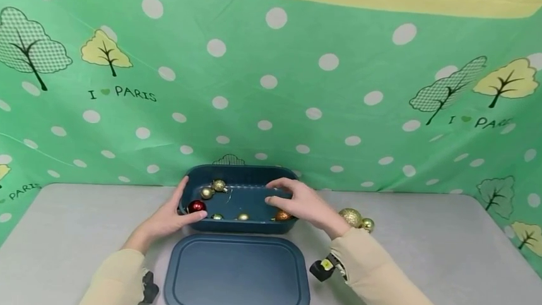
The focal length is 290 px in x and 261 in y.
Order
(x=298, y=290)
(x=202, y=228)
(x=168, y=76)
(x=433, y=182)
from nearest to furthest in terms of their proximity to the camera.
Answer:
(x=168, y=76) → (x=298, y=290) → (x=202, y=228) → (x=433, y=182)

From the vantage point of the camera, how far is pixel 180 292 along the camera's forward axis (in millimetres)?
461

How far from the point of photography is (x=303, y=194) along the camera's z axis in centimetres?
48.2

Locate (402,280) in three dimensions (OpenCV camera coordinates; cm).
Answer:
(15.8, 17.2, 37.3)

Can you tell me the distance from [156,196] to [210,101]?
0.290 meters

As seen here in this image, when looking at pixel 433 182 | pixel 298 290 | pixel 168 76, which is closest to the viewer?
pixel 168 76

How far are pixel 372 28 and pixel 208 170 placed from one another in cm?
44.2

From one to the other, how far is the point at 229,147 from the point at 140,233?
0.253 metres

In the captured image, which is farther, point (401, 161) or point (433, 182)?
point (433, 182)

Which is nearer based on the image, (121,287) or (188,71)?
(121,287)

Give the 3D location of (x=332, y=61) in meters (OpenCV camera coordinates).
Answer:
(0.080, -0.136, 0.425)

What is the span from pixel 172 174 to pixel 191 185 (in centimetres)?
5.2

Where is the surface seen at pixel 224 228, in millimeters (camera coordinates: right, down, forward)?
(-93, 167, 570)

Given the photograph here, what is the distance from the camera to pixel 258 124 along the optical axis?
543mm

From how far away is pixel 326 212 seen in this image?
46.0cm

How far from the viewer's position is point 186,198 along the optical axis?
61.7 centimetres

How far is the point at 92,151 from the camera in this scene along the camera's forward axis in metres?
0.542

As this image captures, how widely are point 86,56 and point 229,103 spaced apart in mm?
237

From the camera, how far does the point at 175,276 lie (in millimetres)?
484

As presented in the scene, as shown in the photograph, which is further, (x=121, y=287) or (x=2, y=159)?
(x=2, y=159)

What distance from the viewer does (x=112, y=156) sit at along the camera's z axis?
1.819ft

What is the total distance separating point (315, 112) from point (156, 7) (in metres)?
0.286

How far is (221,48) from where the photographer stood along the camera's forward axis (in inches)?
16.50
